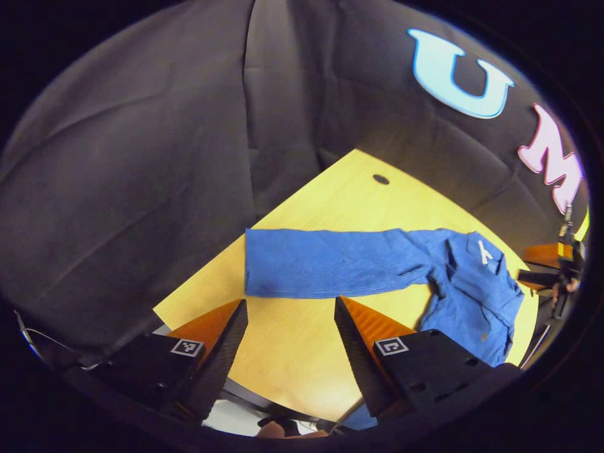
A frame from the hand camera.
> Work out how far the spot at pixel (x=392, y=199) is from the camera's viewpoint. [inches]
The spot at pixel (x=392, y=199) sits about 20.1 inches away.
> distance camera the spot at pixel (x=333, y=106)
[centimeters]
Roughly 54.2 centimeters from the viewpoint.
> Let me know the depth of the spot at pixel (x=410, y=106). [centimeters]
Looks like 41.4 centimeters.
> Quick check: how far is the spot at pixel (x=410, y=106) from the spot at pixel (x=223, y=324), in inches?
Around 26.1 inches, point to point.
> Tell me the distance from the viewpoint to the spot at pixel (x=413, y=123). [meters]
The depth is 0.455 meters.
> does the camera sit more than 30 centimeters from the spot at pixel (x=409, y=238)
yep
